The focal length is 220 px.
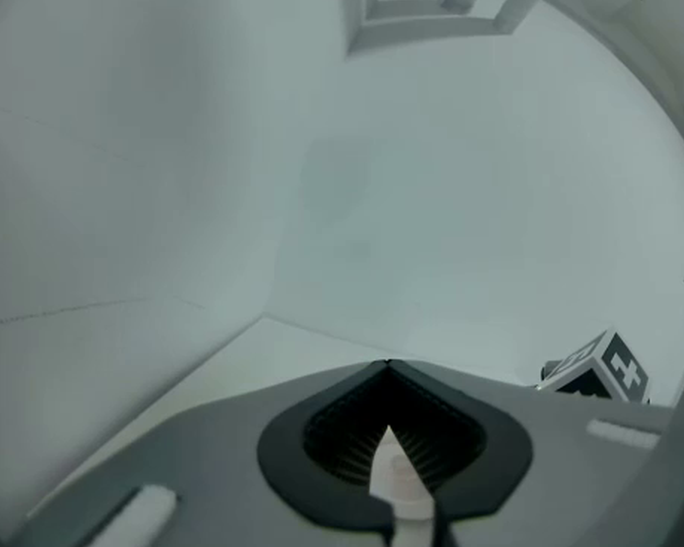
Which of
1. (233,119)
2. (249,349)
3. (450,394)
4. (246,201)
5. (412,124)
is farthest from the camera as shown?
(412,124)

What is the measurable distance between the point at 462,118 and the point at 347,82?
35.9 centimetres

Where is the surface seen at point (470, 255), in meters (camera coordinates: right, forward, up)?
(0.353, 0.555, 0.047)

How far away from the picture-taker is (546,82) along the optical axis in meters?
0.44

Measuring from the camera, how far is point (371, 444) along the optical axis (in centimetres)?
9.7

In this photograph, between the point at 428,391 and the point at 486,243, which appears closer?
the point at 428,391

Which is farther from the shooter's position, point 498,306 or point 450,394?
point 498,306

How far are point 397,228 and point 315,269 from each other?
24.1cm

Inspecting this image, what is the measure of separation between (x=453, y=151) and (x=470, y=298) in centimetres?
43.2

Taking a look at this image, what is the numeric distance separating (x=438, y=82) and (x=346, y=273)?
25.36 inches

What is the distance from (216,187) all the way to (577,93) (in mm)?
1261

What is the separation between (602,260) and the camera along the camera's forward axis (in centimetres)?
49.4

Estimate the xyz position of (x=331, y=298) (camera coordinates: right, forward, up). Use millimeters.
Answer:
(-29, 606, -67)

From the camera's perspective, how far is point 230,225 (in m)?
0.38

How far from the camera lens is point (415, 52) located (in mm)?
497

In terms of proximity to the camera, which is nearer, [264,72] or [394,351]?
[264,72]

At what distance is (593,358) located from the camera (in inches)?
3.53

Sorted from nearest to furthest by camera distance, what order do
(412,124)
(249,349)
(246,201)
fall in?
(246,201) → (249,349) → (412,124)

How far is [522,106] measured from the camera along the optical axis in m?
0.47

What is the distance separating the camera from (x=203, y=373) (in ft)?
1.14

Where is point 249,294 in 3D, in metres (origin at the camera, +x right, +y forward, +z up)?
(-0.210, 0.514, -0.048)

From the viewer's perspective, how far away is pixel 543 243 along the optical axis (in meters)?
0.52

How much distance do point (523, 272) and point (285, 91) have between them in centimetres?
77.6
